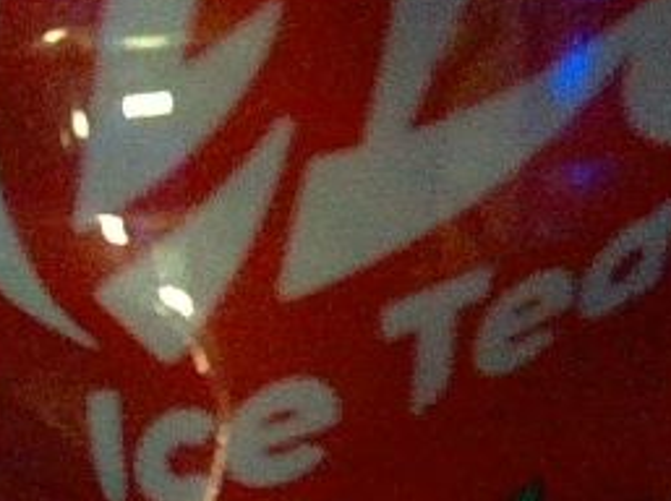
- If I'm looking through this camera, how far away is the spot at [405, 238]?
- 5.6 cm.
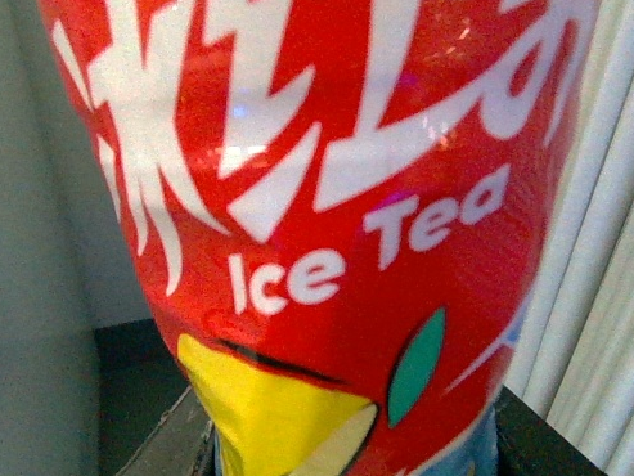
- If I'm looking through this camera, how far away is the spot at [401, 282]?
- 6.0 cm.
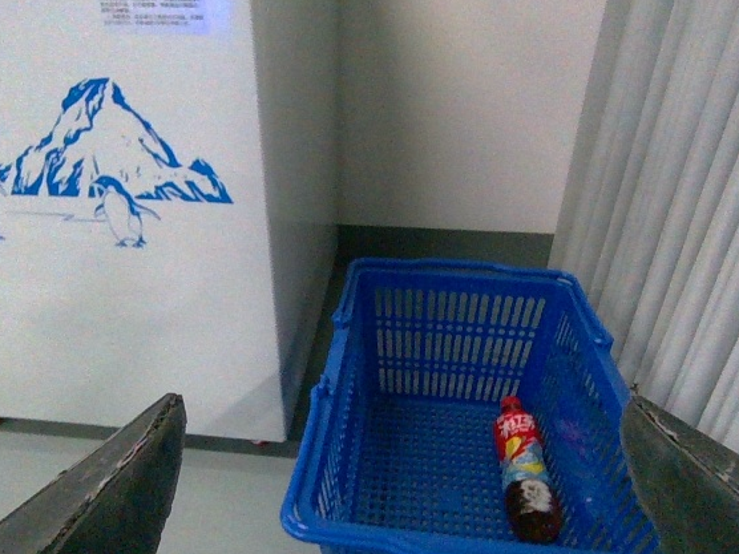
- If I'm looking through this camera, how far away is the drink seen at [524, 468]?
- 68.2 cm.
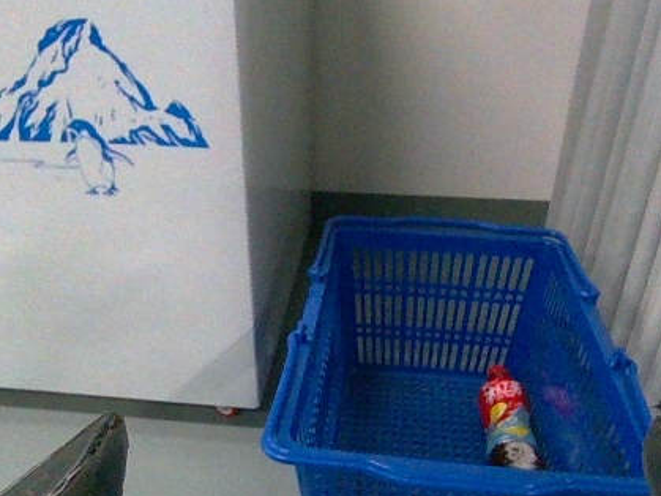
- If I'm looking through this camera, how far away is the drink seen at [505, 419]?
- 75.5 cm.
